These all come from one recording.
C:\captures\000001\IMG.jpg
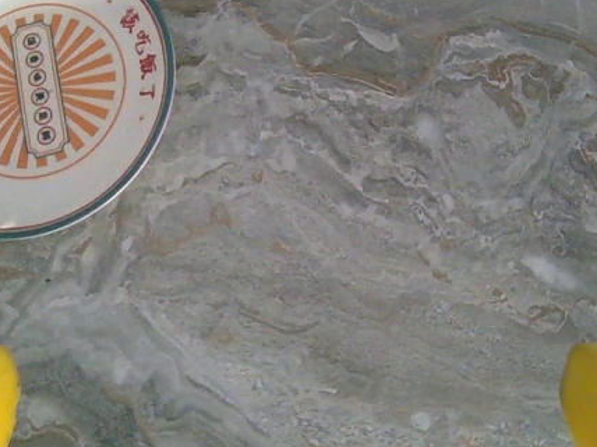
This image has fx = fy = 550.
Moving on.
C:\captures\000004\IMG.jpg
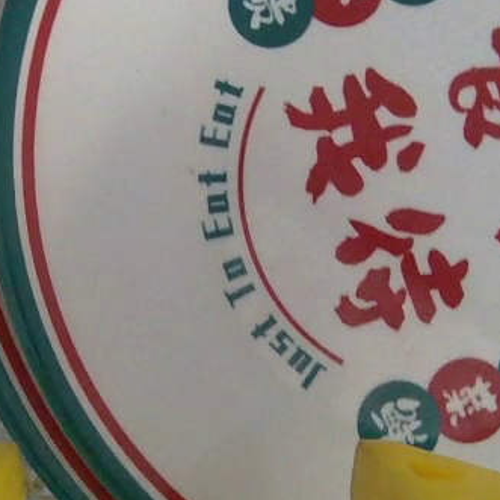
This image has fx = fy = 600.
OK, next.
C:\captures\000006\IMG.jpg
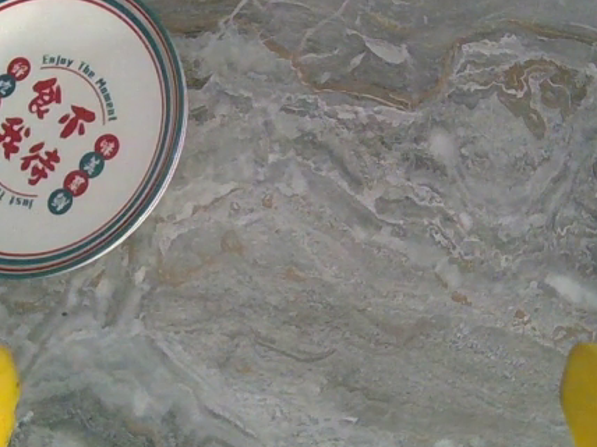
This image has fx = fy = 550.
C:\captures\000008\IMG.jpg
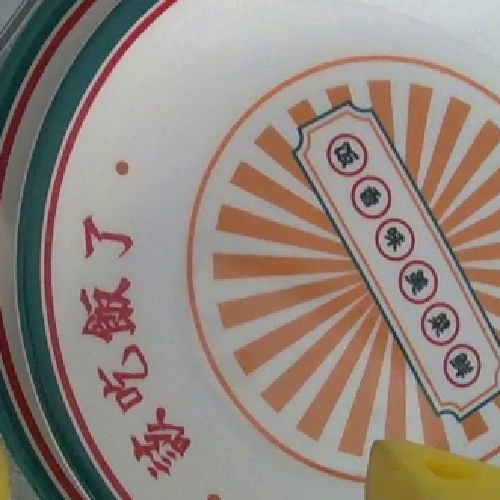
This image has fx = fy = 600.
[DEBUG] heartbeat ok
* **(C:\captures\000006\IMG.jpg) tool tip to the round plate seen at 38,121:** 0.31 m
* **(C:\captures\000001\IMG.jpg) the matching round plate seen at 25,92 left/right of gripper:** left
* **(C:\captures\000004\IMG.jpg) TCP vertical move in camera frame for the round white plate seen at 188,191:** up
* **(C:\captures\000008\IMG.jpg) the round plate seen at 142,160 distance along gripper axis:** 0.07 m
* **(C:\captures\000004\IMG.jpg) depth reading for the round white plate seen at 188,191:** 0.11 m
